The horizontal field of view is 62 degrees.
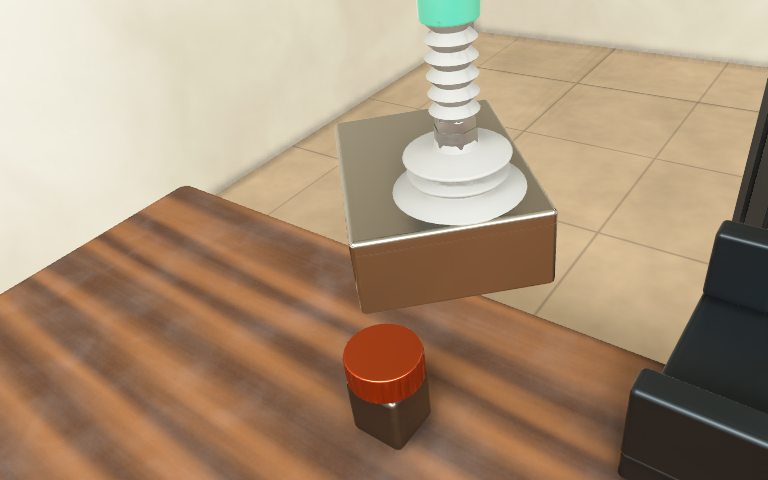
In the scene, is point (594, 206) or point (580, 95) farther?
point (580, 95)

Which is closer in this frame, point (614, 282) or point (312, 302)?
point (312, 302)

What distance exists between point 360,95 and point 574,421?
7.762 ft

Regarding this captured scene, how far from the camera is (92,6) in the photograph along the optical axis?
1637mm

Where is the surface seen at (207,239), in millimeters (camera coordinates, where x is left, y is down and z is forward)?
(140, 0, 513)

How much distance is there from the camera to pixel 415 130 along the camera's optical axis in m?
0.255

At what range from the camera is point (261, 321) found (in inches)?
16.80

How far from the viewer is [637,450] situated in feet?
0.939

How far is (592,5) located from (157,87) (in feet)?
6.100

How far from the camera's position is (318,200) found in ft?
6.674

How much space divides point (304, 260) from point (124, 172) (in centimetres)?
154.3

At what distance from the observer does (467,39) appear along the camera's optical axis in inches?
7.15

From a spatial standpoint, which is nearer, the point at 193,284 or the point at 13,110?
the point at 193,284

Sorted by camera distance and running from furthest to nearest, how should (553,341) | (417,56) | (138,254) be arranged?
(417,56) → (138,254) → (553,341)

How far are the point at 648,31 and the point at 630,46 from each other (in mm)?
97

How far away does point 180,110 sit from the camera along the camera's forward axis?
1.935 meters

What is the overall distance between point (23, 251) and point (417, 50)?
1797 millimetres

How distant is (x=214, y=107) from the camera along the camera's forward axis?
2032mm

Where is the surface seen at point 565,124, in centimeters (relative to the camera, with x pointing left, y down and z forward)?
(-63.8, -40.6, 226.4)

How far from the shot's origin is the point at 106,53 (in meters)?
1.701

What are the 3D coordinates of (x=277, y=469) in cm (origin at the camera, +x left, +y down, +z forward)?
(5.5, 11.8, 33.3)

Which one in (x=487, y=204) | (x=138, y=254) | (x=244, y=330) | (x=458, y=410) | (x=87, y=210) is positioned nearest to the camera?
(x=487, y=204)

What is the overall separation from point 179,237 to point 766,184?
606 millimetres
